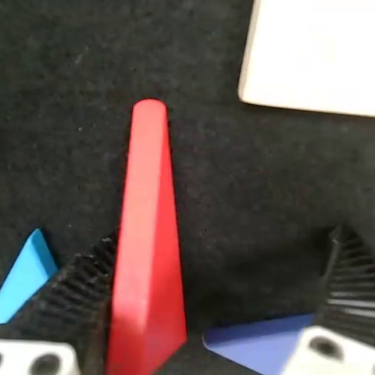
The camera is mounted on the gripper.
Query: How far is the point at (324, 335) from where the picture was taken? No need to be exact. Reply in plain English.
Result: Somewhere near 8 centimeters.
Query: How much further away from here is the light blue triangle at (25, 276) than the point at (147, 280)? No need to be exact. Reply in plain English.
Result: Roughly 3 centimeters farther from the camera.
Query: dist the point at (130, 302) to the light blue triangle at (25, 276)? No need to be exact. Reply in plain English.
Result: Around 6 centimeters.
Query: Based on this photo, what's the distance between the point at (117, 362) and the point at (243, 66)? No need to be exact. Reply in plain English.
Result: Around 8 centimeters.
Query: What is the distance between the camera and the point at (233, 191)? No need to be exact. Reply in plain English.
Result: Roughly 11 centimeters from the viewpoint.
Query: Could you estimate how far the point at (117, 362) is from the camera? No need to be exact. Reply in plain English.
Result: I'd say 9 centimeters.
